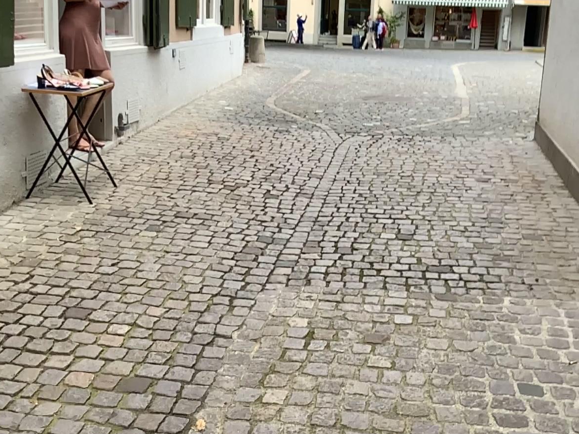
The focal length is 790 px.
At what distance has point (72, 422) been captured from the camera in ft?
8.24

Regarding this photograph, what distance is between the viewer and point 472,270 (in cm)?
389

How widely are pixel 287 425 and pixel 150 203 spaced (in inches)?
102

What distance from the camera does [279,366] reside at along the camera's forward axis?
2.89m

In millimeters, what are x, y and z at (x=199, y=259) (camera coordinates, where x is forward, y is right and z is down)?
(3983, -456, 213)

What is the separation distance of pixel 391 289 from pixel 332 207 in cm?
136

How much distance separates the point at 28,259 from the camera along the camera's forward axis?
3.84m

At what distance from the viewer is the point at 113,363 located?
9.47 ft

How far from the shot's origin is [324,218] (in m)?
4.71

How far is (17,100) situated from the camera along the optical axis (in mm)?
4530

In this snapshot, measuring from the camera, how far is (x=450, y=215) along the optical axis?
188 inches

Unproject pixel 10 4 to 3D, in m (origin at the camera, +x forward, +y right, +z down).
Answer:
(4.10, -1.45, -1.10)

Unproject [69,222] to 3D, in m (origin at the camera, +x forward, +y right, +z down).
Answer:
(4.41, -1.22, 0.03)

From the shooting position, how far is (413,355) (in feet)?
9.73

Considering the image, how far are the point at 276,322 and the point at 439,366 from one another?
0.73 m
